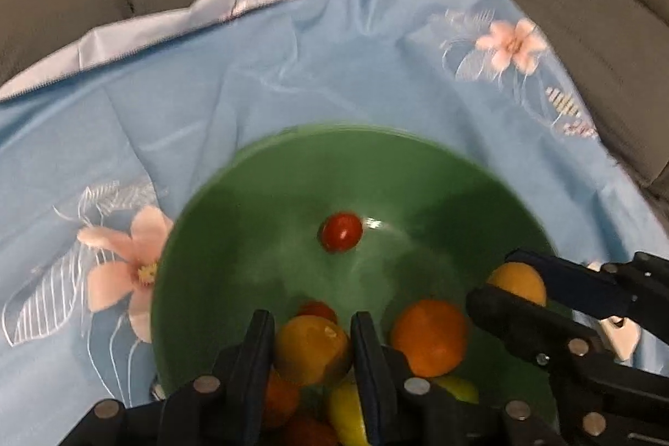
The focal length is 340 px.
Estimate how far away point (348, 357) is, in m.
0.105
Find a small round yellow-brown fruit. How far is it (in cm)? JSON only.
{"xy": [313, 352], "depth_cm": 10.1}
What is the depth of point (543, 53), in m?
0.361
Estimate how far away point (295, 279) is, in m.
0.210
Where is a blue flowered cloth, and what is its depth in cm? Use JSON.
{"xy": [44, 337], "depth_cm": 16.1}
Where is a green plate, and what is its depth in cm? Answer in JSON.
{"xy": [243, 248], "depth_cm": 19.2}
